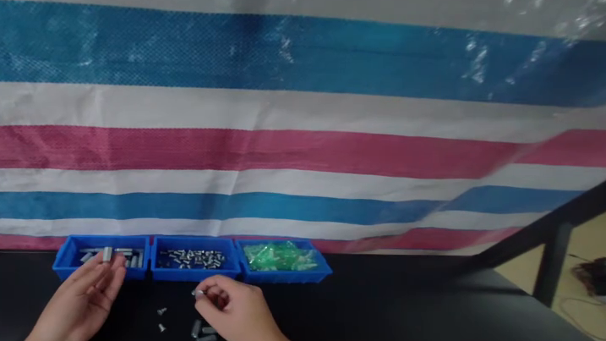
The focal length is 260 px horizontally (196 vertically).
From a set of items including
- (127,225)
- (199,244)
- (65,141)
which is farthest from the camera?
(199,244)

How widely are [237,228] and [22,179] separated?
36.2 centimetres

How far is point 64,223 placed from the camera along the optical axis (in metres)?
0.313

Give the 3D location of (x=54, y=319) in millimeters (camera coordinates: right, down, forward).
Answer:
(-251, 212, 183)

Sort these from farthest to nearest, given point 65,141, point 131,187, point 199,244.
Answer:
point 199,244 → point 131,187 → point 65,141

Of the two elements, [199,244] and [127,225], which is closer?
[127,225]

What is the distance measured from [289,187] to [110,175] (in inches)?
10.48

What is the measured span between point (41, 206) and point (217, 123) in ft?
1.007

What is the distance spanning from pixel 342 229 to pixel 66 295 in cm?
47.4

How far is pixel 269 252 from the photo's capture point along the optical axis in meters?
0.452

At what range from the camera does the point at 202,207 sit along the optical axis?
1.327ft

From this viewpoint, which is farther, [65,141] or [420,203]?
[420,203]

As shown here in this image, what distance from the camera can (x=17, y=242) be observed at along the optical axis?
303 mm

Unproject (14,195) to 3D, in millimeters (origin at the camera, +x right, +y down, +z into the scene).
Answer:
(-386, 32, 252)

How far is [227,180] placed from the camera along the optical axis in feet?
1.258

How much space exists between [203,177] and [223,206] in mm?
86

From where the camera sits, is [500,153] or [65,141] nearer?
[65,141]

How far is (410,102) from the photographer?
41.4 cm

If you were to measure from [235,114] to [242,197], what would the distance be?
6.71 inches

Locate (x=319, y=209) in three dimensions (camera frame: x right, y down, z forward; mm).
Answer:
(29, 85, 490)

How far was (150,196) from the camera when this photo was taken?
352mm

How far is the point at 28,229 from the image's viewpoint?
29.0 centimetres

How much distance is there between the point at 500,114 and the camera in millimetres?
476
